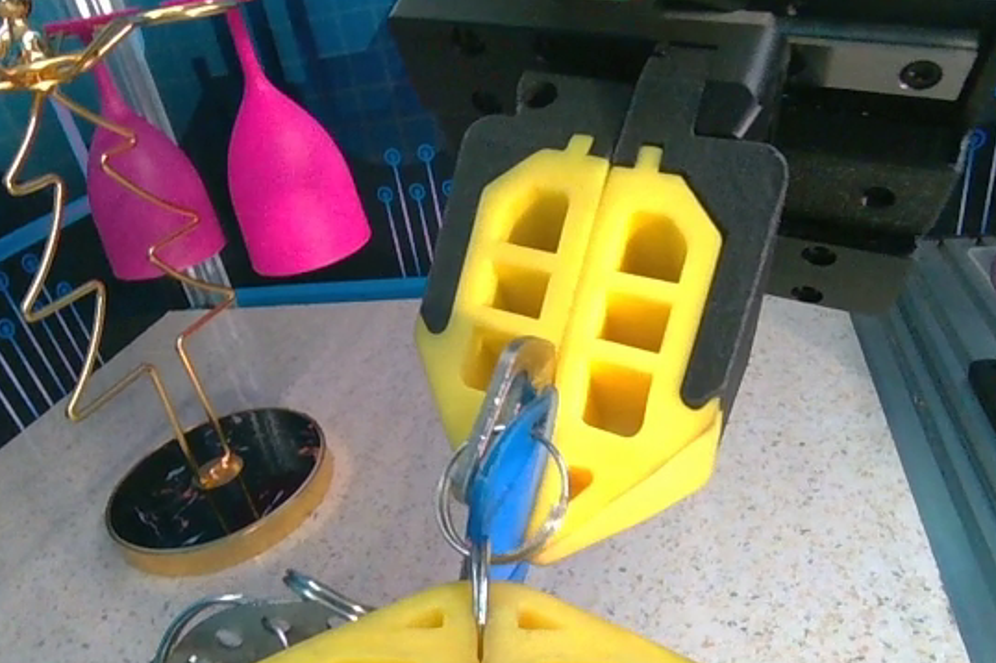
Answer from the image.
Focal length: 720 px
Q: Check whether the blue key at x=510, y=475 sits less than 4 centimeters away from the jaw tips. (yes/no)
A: yes
